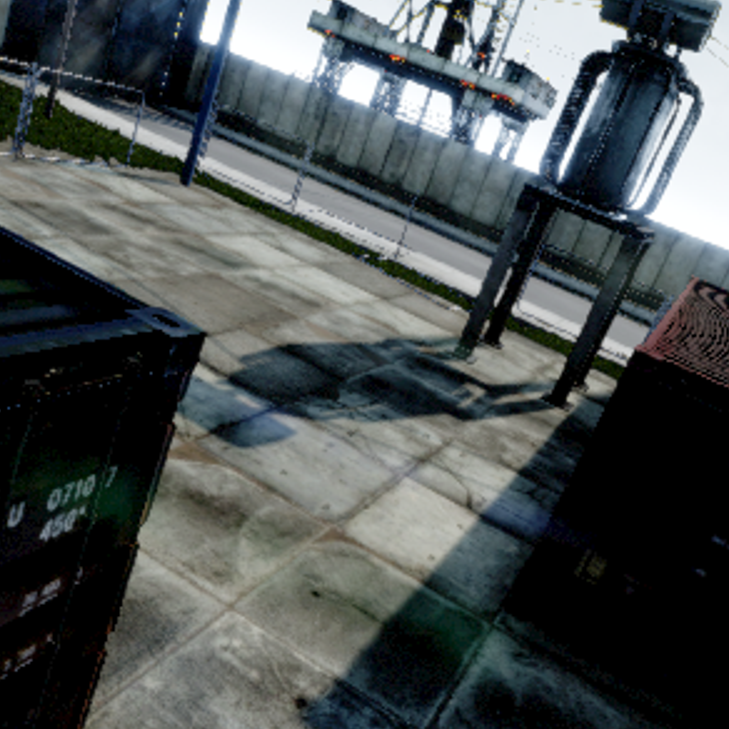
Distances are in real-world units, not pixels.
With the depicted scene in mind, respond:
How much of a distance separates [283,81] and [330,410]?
31.5 m

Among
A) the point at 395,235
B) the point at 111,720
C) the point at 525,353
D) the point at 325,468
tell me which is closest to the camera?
the point at 111,720

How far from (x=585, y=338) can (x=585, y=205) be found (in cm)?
252

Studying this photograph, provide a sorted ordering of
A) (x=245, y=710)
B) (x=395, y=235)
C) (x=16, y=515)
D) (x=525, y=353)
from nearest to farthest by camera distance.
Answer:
(x=16, y=515), (x=245, y=710), (x=525, y=353), (x=395, y=235)

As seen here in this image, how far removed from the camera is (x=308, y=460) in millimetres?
9723

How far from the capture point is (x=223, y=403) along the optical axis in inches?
409

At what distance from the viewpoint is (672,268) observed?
33.2m

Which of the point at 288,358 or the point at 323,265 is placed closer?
the point at 288,358

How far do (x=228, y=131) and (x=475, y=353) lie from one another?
1041 inches

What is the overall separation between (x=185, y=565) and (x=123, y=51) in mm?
34076

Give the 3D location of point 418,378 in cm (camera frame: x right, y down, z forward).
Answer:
(97, 25, 1420)

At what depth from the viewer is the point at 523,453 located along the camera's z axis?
1258 cm

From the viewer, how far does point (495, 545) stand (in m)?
9.39

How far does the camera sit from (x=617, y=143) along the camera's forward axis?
14331 millimetres

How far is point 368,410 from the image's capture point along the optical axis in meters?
11.9

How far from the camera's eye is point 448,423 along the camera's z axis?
41.4 feet

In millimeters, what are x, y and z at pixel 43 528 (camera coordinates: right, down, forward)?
(-1360, 697, 3400)

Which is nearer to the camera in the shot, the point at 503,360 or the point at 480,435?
the point at 480,435

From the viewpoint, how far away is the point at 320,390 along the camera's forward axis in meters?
12.0

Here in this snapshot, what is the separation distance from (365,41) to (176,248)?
3397 centimetres

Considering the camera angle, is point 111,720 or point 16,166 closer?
point 111,720

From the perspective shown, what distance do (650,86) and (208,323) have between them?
870 centimetres

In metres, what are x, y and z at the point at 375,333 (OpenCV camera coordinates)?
(0.24, -0.61, 15.89)
